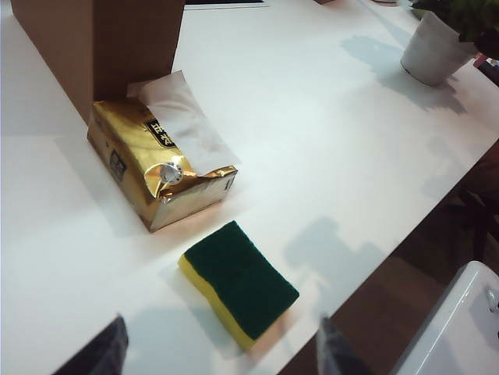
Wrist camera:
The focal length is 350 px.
With pixel columns counted from the left edge, is the brown cardboard box @ (99,46)'s column minus the centre column positive or negative?

negative

If you traced a finger across the picture starting from its right side, would it hit the tissue pack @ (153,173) after the sponge?

yes

Was the camera aimed too far right to have the brown cardboard box @ (99,46) centred?

yes

Which side edge of the image is the tissue pack close to, right or left?

left

